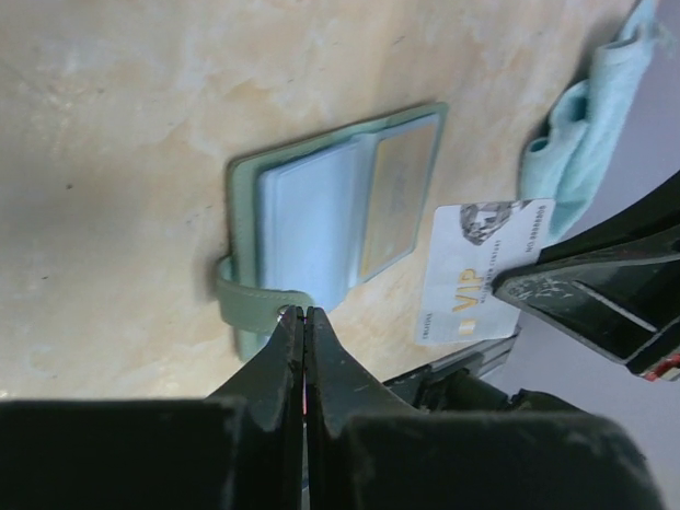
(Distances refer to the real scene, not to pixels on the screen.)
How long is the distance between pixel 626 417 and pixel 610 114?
49.7cm

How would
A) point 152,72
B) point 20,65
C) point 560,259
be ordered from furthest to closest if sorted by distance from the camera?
point 560,259
point 152,72
point 20,65

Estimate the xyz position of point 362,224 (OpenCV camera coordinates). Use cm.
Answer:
(1.2, -1.6, 26.0)

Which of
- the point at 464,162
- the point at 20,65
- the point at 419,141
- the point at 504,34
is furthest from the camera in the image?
the point at 464,162

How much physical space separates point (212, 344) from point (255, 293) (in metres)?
0.048

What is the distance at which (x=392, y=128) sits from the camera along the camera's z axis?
24.7 centimetres

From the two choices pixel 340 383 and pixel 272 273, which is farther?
pixel 272 273

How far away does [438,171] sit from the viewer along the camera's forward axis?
331mm

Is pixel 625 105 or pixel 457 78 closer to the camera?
pixel 457 78

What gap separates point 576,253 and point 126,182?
7.88 inches

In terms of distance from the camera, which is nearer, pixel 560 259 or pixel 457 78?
pixel 560 259

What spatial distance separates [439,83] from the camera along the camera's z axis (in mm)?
281

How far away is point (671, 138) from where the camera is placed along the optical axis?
0.724 meters

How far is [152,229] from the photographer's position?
161 millimetres

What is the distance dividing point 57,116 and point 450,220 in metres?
0.156

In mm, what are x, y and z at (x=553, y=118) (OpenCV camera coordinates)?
(206, -132, 473)

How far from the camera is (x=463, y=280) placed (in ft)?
0.766

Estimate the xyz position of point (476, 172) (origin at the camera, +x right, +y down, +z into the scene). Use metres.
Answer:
(0.109, -0.066, 0.386)

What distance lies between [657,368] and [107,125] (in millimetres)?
264

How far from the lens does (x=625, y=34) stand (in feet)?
1.844

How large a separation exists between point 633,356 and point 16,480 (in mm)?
272

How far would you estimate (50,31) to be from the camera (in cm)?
11.4

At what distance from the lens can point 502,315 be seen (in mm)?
251
